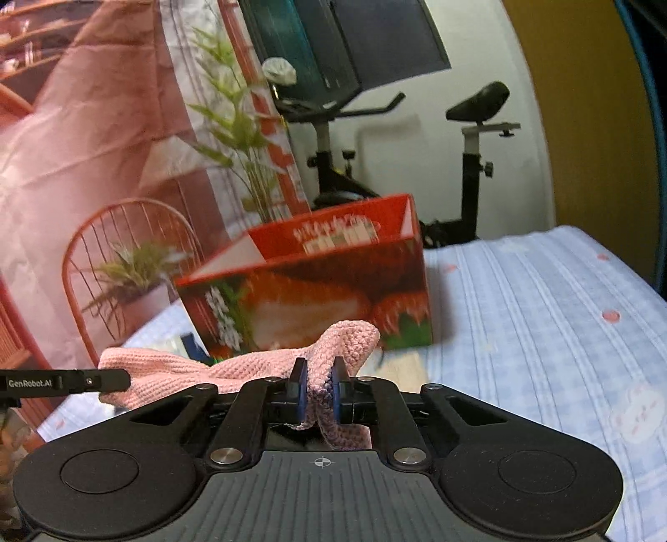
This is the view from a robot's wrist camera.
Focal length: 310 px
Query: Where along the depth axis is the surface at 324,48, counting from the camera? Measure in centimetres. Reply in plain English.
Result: Relative to the camera, the surface at 324,48 sits at a depth of 132.8 centimetres.
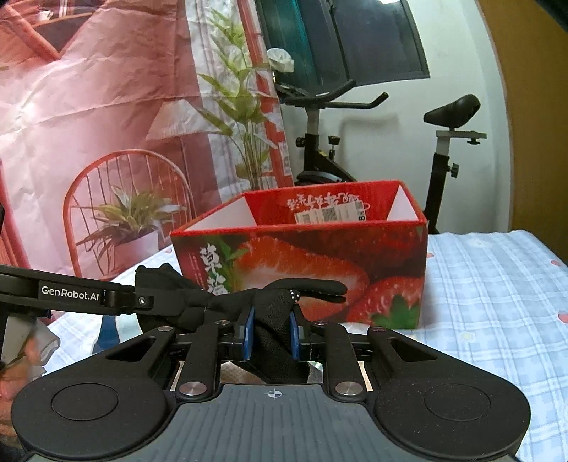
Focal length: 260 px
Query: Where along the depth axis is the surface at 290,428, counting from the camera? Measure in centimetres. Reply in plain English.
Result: Relative to the camera, the surface at 290,428 sits at a depth of 4.5 centimetres.
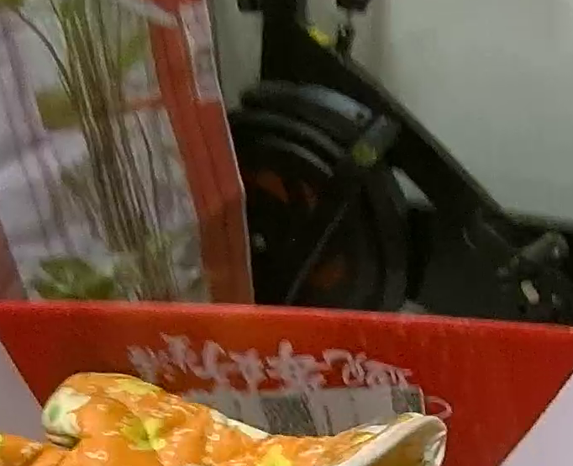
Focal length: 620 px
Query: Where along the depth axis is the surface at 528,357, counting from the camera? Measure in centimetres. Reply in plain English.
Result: Relative to the camera, the surface at 528,357 sits at a depth of 23.8 centimetres.
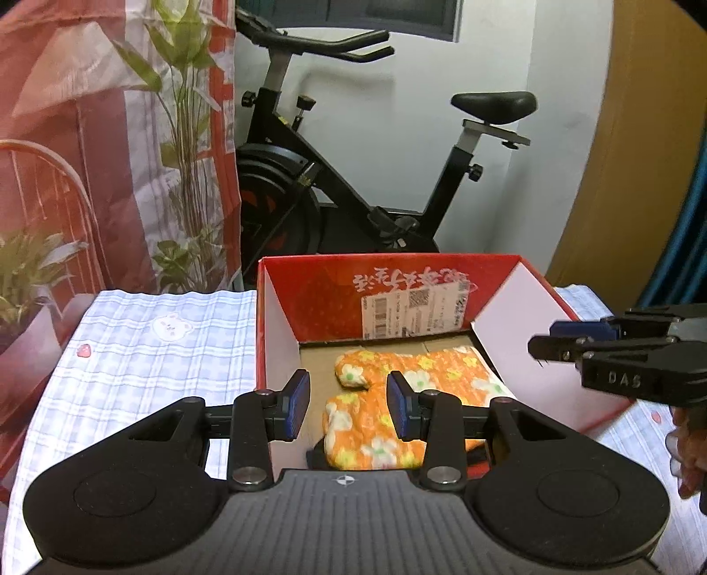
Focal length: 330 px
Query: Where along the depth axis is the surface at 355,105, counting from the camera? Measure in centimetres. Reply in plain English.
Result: Relative to the camera, the surface at 355,105 sits at a depth of 103.1 centimetres.
